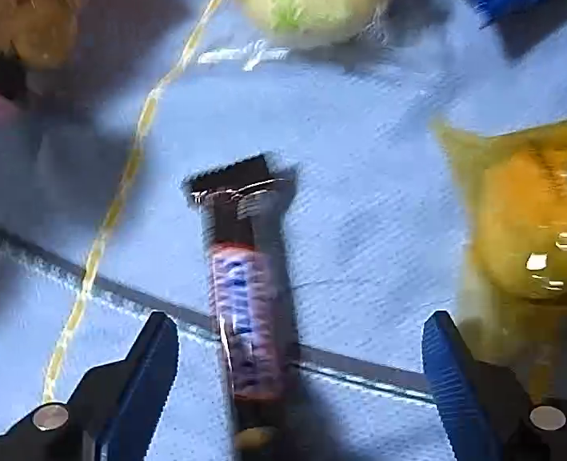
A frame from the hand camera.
the chocolate bar depth = 14.9 cm
point (x=278, y=336) depth (from camera) = 15.3 cm
lens-to-point (x=461, y=250) distance = 14.9 cm
